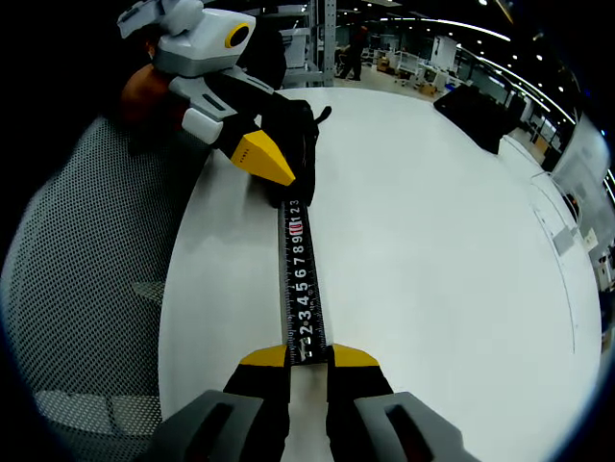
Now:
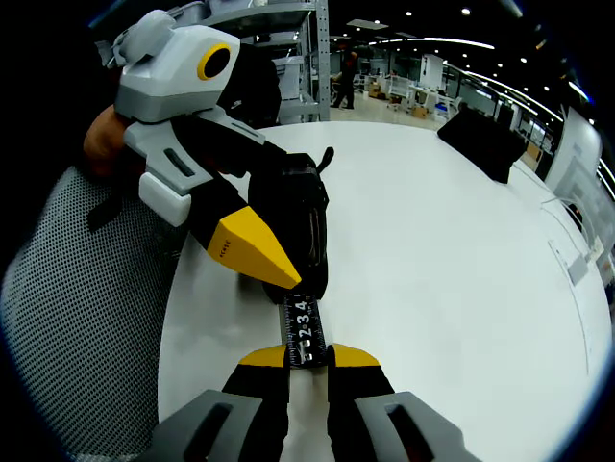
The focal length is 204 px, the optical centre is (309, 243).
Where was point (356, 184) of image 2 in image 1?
[348, 132]
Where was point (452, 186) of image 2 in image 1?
[436, 142]
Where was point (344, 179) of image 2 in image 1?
[338, 128]
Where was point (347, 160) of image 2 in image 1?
[342, 115]
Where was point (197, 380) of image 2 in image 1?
[203, 271]
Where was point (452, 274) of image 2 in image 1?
[425, 201]
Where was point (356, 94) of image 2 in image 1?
[364, 67]
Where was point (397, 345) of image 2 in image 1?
[374, 243]
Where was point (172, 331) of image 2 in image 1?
[186, 236]
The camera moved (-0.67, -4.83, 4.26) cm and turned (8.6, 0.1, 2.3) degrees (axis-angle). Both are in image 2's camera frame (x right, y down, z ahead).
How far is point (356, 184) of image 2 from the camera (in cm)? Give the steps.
In image 1: (348, 132)
Lens distortion: too large to triangulate
Estimated depth ≈ 23.0 cm
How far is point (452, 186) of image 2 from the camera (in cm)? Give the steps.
In image 1: (436, 142)
Lens distortion: too large to triangulate
Estimated depth ≈ 23.1 cm
